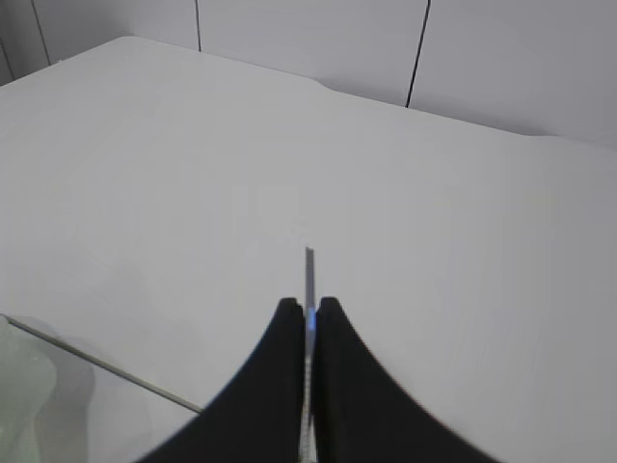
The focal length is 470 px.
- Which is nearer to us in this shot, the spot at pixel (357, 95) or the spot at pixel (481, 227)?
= spot at pixel (481, 227)
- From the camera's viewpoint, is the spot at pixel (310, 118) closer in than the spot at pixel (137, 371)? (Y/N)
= N
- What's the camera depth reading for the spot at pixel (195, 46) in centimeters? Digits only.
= 92.2
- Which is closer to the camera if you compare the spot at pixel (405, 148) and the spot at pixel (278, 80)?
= spot at pixel (405, 148)
